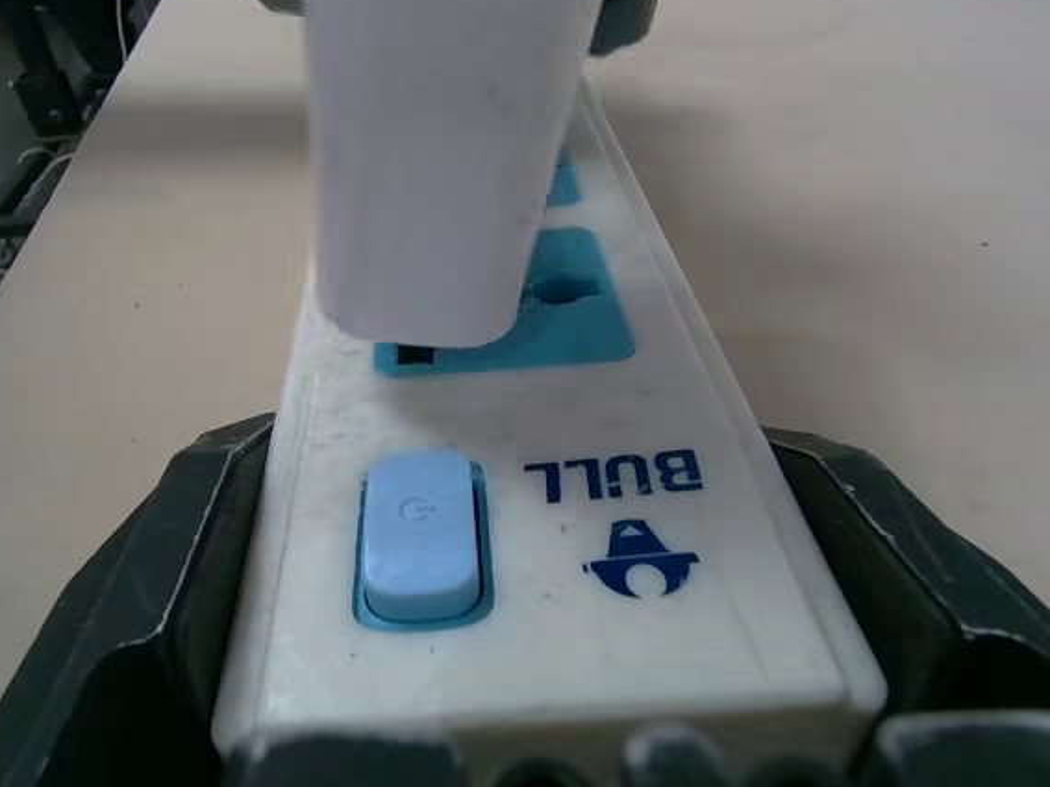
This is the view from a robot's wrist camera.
Between the glossy pale blue switch and the power strip, the distance is 2.1 cm.
Measured across, the glossy pale blue switch comes to 1.1 cm.
Taking its longest dimension, the glossy pale blue switch measures about 1.7 cm.
